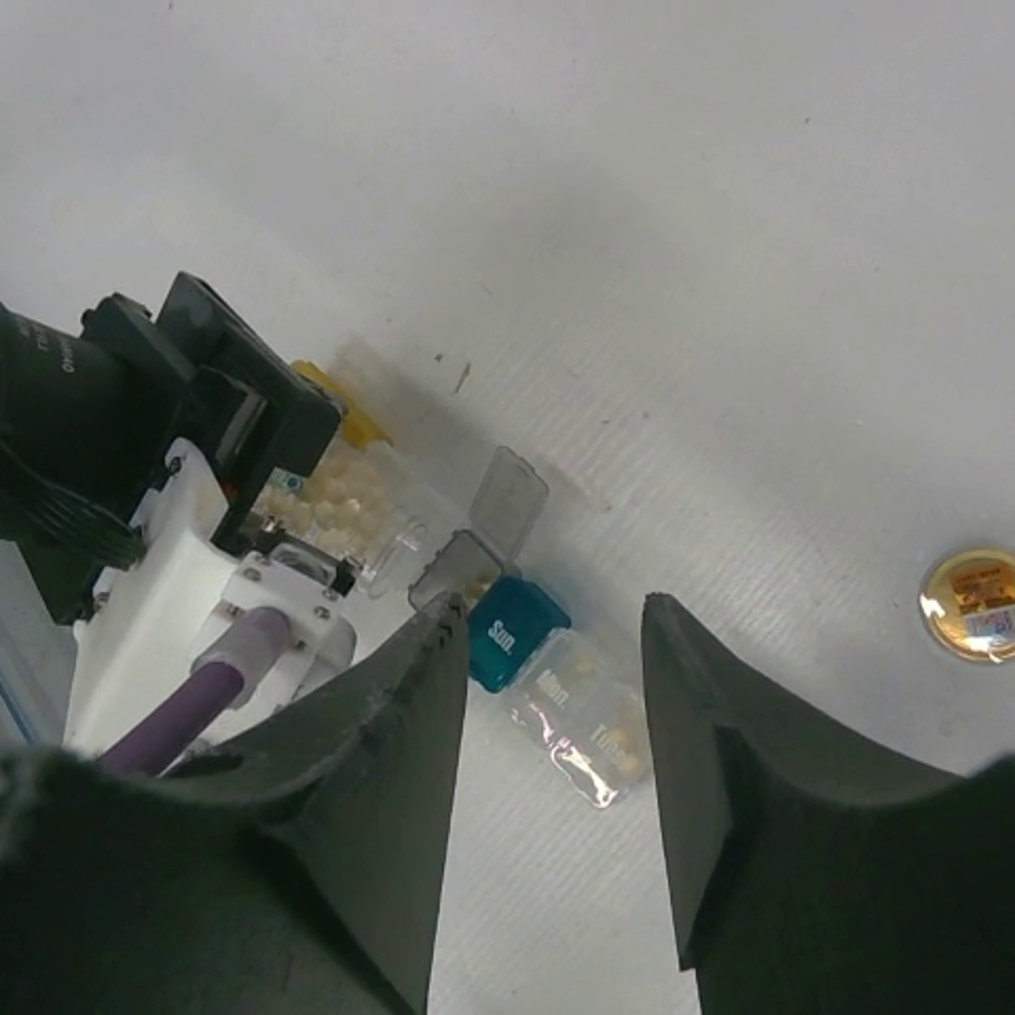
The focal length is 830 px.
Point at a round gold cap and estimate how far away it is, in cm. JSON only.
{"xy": [986, 601], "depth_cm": 26.0}
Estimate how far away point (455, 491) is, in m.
0.354
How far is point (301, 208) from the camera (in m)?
0.413
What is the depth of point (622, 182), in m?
0.349
